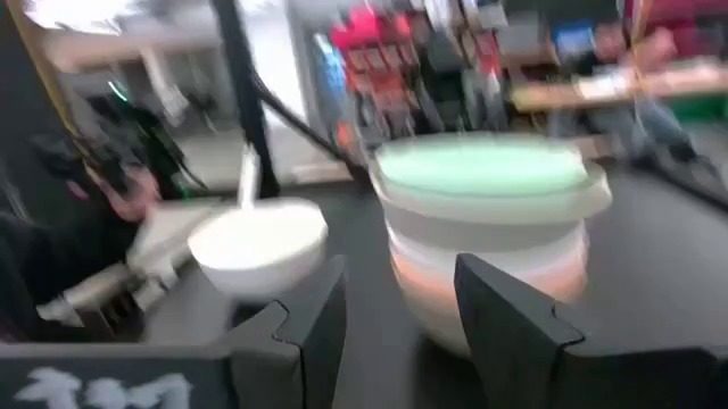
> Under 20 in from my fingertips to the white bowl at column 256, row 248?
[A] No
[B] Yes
[B] Yes
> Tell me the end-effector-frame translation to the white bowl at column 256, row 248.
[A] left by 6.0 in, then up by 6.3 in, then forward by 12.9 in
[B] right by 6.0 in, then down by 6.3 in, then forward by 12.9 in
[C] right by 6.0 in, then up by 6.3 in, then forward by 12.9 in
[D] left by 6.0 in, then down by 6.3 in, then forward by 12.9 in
[D] left by 6.0 in, then down by 6.3 in, then forward by 12.9 in
